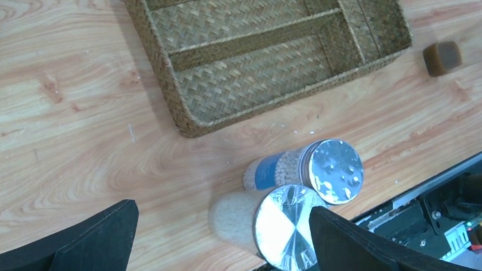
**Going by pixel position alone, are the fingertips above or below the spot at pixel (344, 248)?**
above

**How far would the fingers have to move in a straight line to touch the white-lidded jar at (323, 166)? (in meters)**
~0.134 m

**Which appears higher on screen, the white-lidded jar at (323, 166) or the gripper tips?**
the white-lidded jar at (323, 166)

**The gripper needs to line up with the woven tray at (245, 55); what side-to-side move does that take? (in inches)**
1.0 in to the right

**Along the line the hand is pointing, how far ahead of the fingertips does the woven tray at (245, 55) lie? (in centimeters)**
~29.9 cm

